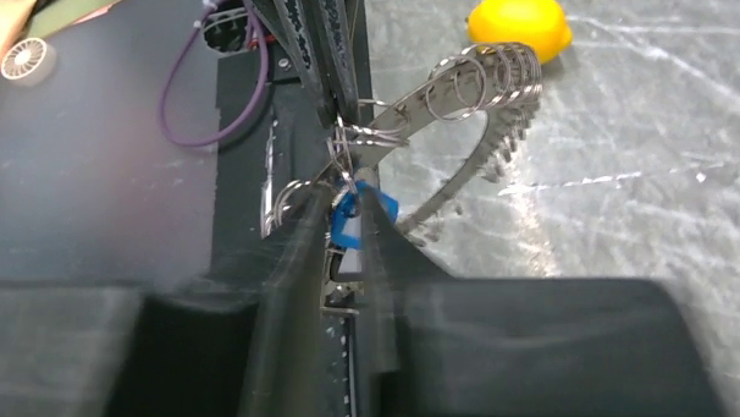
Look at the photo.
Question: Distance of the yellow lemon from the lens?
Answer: About 16.1 in.

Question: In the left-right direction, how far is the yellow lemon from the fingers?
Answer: 5.7 in right.

